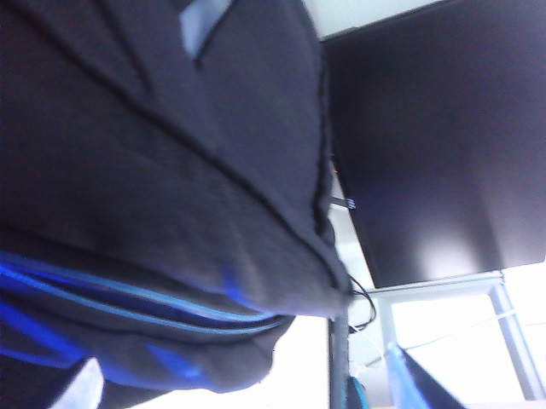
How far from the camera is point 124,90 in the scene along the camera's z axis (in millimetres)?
130

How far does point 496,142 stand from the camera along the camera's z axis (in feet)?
1.748

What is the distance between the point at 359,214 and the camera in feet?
2.081

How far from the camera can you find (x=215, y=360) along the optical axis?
178 mm

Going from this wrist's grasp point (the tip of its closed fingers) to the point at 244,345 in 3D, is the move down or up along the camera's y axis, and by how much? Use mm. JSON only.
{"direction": "down", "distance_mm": 34}

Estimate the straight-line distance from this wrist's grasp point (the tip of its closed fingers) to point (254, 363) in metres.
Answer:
0.126

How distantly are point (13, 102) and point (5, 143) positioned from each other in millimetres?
11

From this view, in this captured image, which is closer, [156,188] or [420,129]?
[156,188]

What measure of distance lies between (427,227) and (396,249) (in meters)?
0.070

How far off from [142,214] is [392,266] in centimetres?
65.5

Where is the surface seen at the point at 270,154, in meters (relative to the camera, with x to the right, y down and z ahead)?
(-0.005, -0.029, 0.220)

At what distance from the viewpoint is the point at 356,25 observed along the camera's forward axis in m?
0.535

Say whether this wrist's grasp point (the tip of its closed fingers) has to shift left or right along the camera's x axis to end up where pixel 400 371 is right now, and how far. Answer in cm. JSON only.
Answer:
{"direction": "right", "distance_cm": 3.6}

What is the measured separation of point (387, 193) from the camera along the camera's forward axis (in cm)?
60.1

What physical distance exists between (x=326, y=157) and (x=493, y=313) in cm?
85.6

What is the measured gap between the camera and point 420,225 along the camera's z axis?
64.3cm

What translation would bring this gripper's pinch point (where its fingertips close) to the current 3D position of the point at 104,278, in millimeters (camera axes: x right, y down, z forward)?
(-43, -16, 20)

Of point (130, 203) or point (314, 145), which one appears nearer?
point (130, 203)

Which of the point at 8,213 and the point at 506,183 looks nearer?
the point at 8,213

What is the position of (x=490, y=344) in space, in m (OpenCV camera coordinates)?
(0.491, 0.326, 0.910)

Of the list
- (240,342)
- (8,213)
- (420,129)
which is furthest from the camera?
(420,129)

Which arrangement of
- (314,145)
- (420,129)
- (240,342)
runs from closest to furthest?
(240,342)
(314,145)
(420,129)

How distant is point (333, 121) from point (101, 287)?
44.5 centimetres

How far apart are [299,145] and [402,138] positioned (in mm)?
317

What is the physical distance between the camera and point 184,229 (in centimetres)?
13.6

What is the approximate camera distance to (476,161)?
0.554m

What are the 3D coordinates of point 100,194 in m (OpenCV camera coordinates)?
(-0.054, -0.003, 0.117)
